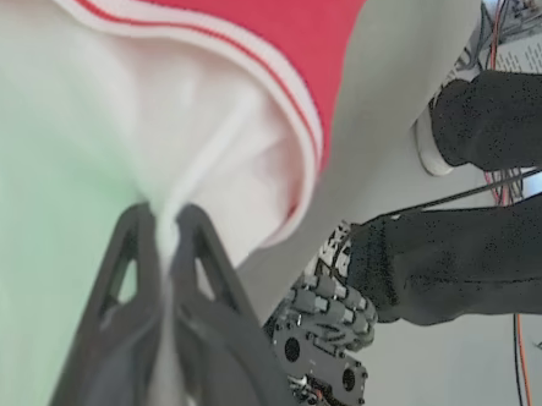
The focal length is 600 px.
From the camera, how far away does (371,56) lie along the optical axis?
0.432 meters

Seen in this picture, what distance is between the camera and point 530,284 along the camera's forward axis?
827 mm

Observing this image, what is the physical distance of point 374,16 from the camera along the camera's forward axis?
437mm

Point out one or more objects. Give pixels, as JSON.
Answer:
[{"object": "garment", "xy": [71, 113]}]

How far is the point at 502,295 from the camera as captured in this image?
2.785 feet

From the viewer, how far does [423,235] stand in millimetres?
877

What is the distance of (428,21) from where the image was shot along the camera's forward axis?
20.21 inches
